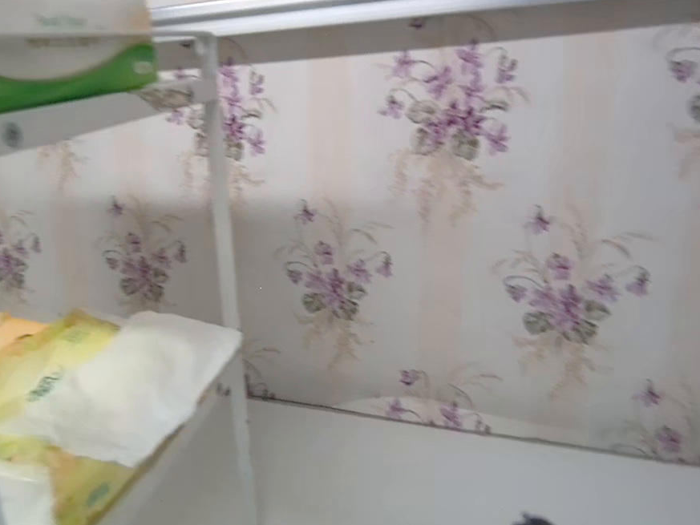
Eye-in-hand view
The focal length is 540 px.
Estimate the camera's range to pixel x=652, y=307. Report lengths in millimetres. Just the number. 561
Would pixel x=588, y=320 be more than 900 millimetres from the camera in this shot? nope
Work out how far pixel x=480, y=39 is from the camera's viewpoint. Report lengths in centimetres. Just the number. 50.5
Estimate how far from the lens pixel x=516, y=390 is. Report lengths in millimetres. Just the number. 605
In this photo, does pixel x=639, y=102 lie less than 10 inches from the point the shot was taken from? nope
